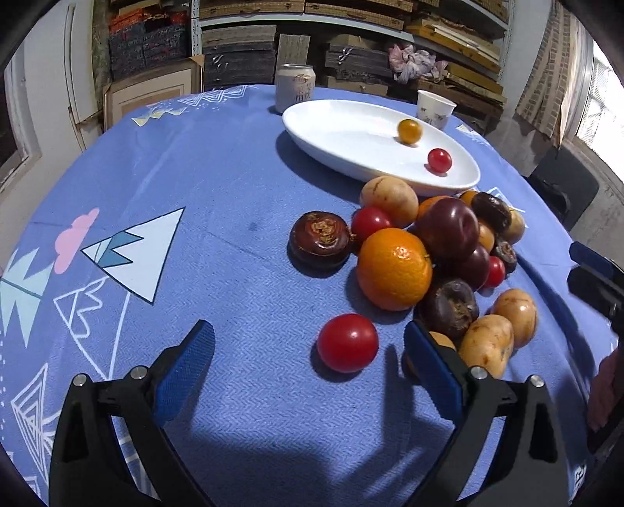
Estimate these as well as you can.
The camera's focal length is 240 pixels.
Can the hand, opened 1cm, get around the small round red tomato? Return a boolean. False
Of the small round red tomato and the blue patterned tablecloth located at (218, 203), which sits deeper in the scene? The blue patterned tablecloth.
